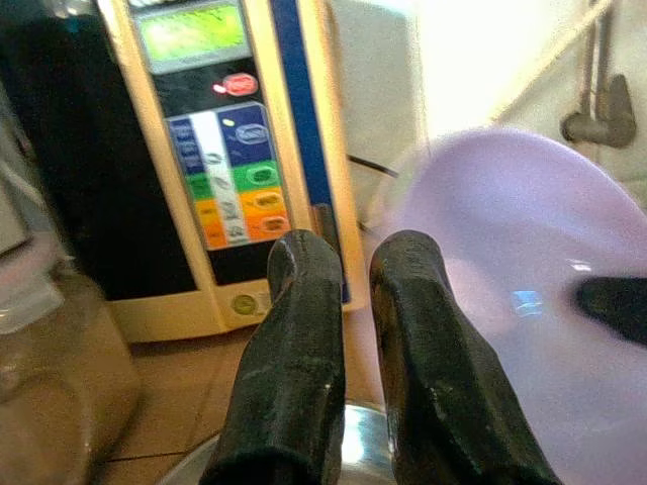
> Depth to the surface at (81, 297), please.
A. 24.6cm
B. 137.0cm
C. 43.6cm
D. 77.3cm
A.
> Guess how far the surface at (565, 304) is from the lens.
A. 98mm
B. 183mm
B.
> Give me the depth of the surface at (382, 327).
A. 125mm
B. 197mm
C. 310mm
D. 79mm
D.
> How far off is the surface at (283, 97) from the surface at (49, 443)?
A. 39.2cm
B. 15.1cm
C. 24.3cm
C.
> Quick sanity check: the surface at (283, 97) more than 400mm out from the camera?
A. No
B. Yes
A.
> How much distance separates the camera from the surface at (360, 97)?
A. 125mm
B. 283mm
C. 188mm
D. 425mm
D.
